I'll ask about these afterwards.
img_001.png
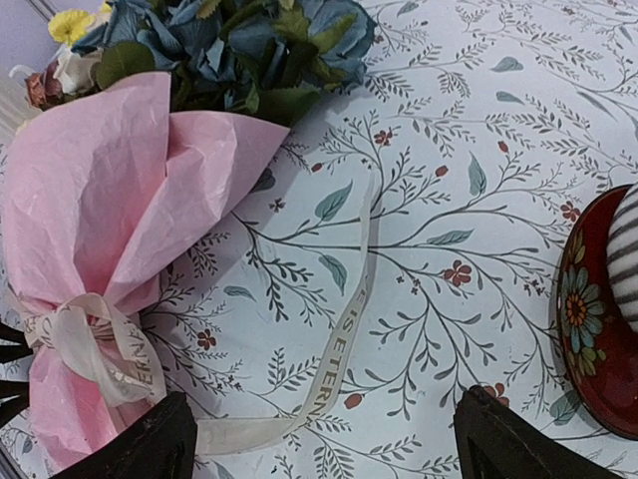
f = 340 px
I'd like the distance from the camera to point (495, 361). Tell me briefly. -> 6.4 in or so.
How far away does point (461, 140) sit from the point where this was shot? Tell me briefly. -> Estimated at 8.4 in.
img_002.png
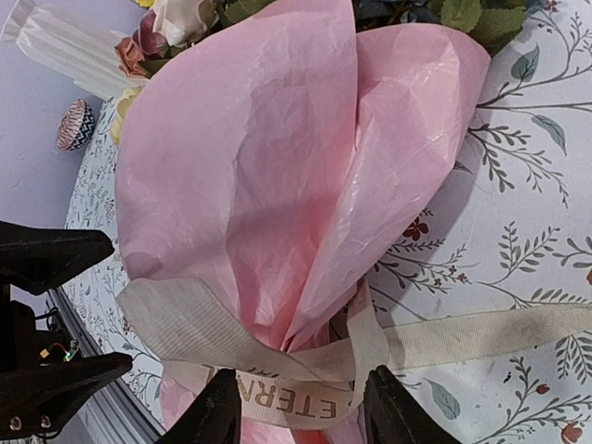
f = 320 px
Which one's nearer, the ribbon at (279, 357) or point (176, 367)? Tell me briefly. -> The ribbon at (279, 357), I think.
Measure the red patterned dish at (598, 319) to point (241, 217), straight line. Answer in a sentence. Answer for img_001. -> I'd say 9.5 in.
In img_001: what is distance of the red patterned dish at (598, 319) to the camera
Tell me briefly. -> About 5.8 in.
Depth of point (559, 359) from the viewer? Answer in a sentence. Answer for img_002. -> The camera is 4.1 in from point (559, 359).
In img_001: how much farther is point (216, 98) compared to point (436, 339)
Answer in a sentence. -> It's 1.6 in farther away.
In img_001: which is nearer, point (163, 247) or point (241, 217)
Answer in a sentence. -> Point (163, 247) is in front.
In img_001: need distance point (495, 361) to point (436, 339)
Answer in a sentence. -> It's about 1.5 in.
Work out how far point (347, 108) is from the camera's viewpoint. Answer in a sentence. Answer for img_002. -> That's 4.9 in.
